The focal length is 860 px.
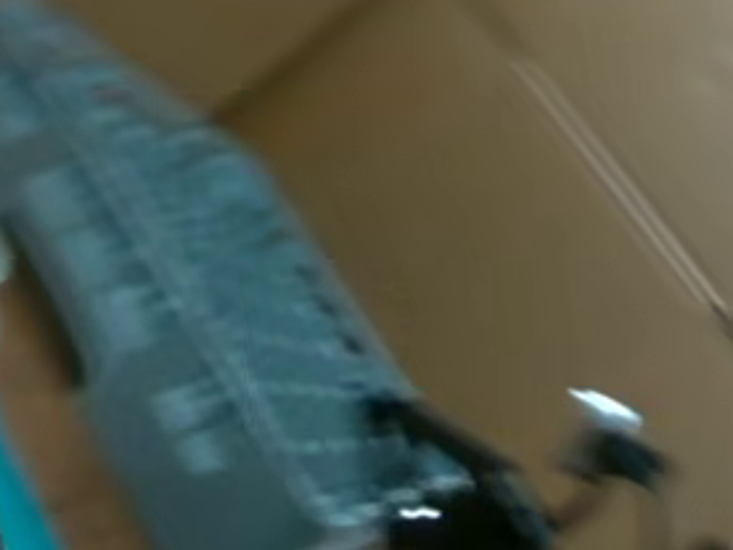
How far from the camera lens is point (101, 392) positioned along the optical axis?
1.920ft

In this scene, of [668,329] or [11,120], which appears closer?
[11,120]

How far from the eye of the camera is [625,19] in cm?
99.6

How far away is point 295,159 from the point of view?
1096 millimetres

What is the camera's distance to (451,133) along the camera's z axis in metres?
1.045

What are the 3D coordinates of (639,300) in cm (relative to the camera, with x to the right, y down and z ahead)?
(30.7, 2.8, 95.4)

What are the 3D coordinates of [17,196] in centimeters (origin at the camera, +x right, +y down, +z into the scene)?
(-25.0, -5.7, 62.8)

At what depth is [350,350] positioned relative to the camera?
952 mm

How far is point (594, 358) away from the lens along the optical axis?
964 millimetres

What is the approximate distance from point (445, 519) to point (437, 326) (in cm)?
63.8

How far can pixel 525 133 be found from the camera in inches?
40.02

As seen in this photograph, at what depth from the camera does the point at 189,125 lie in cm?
92.6

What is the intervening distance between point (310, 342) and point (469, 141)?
1.170 feet

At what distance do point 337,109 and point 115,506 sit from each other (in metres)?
0.655

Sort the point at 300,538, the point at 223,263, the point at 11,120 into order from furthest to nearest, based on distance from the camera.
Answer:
the point at 223,263, the point at 11,120, the point at 300,538

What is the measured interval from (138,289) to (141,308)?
0.043 feet

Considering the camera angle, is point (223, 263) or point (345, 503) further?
point (223, 263)

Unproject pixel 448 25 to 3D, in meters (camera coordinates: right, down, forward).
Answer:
(0.103, -0.314, 1.059)

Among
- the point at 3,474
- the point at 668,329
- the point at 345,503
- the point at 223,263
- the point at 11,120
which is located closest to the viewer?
the point at 3,474

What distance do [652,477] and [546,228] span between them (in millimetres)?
604

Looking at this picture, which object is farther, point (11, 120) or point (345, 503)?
point (11, 120)

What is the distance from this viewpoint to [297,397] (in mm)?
663

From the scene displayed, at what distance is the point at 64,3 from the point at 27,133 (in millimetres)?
229
